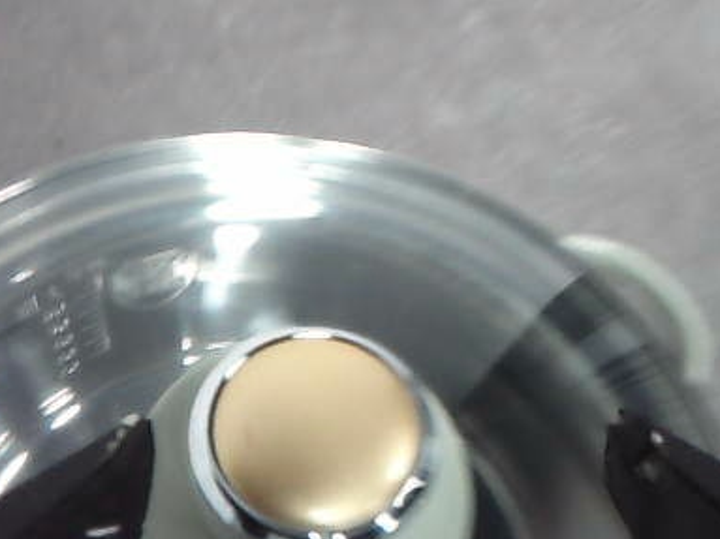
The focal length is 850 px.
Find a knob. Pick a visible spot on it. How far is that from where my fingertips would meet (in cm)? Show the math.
Where the fingertips would meet: at (382, 442), depth ≈ 13.3 cm
Knob: at (314, 476), depth ≈ 15.6 cm
Ahead = object depth - fingertip depth = 15.6 - 13.3 = 2.3 cm
Right of the fingertips ≈ -1.2 cm
Down from the fingertips ≈ 1.1 cm
Total distance = sqrt(ahead^2 + right^2 + down^2) = sqrt(2.3^2 + (-1.2)^2 + 1.1^2) = 2.8 cm
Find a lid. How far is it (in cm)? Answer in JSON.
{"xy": [49, 307], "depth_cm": 24.4}
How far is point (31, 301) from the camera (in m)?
0.240
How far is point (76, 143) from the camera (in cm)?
43.0
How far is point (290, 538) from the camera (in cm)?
15.2
